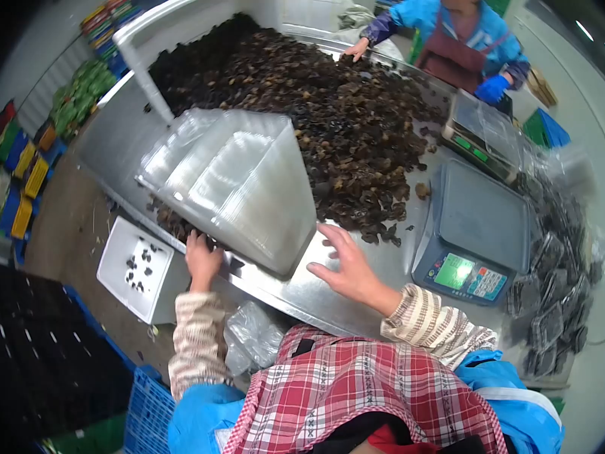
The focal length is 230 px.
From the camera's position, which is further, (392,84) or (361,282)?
(392,84)

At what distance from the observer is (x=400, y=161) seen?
2.082 ft

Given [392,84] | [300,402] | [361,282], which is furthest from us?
[392,84]

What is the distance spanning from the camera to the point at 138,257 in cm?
131.6

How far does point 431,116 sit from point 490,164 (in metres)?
0.289

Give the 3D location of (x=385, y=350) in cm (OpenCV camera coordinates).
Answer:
(10.9, 16.6, 26.5)

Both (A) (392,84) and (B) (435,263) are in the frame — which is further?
(A) (392,84)

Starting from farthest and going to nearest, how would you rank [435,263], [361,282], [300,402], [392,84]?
[392,84] → [435,263] → [361,282] → [300,402]

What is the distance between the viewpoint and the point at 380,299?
13.18 inches

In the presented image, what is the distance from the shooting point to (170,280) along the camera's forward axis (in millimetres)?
1042

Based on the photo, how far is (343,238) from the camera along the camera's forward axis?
370mm

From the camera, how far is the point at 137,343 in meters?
1.175

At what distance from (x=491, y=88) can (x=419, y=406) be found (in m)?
0.924

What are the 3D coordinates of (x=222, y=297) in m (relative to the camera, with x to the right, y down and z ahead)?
(-0.505, 0.437, 1.351)

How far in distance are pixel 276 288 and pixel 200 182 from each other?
33.1cm

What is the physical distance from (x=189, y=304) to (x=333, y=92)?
28.32 inches

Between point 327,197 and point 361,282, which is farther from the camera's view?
point 327,197

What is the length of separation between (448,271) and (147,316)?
4.408 feet

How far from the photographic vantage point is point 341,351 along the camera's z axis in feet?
0.922

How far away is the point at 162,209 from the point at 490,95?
3.792ft

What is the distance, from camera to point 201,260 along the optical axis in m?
0.457

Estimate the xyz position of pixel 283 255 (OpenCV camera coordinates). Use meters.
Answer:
(-0.039, 0.058, 0.472)

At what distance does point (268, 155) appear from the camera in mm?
288
